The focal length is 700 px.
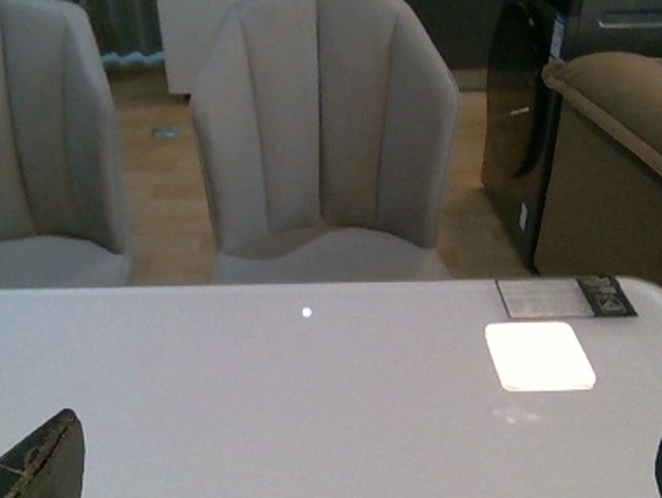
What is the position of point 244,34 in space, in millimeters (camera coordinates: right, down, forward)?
(-142, -349, 1151)

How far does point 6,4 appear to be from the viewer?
3.840 feet

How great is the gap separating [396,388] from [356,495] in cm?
13.1

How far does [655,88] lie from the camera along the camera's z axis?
4.551 feet

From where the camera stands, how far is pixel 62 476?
0.290 feet

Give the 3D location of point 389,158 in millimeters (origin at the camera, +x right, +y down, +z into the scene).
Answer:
(102, -157, 1234)

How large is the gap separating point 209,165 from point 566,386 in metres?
0.74

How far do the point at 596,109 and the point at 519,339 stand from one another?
99.0 cm

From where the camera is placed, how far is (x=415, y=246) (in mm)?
1299

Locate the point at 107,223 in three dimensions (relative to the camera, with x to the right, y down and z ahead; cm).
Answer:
(-42.4, -4.8, 131.5)

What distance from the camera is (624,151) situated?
1457mm

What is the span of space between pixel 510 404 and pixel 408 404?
9.1 cm

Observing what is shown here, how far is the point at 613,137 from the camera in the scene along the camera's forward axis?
4.823 ft

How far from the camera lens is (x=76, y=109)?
120.5 cm

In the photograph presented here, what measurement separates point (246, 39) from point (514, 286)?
636mm

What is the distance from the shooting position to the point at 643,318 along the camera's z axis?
73.0cm

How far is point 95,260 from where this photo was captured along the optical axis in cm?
132.8
